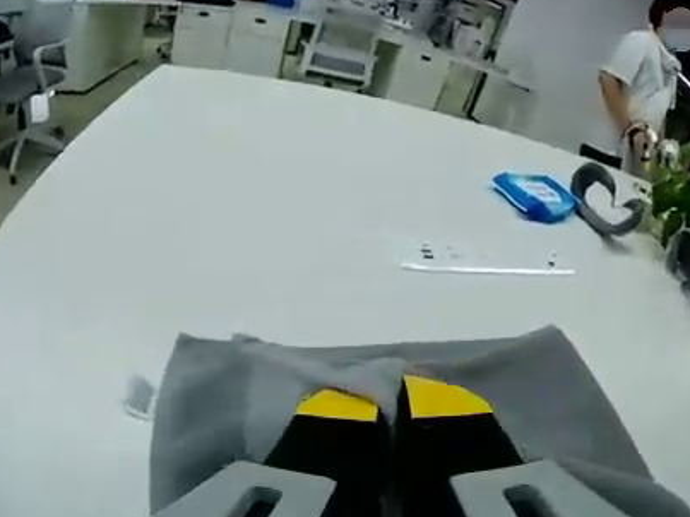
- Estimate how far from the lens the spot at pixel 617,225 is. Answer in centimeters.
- 54.5 centimeters.
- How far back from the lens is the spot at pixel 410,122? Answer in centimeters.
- 76.8 centimeters.
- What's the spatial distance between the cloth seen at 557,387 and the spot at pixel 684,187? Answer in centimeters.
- 66.7 centimeters.
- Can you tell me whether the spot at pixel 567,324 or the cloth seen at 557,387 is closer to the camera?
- The cloth seen at 557,387.
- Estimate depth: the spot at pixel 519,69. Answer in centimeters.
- 291.9 centimeters.
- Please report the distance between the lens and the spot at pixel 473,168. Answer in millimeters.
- 657 millimeters.
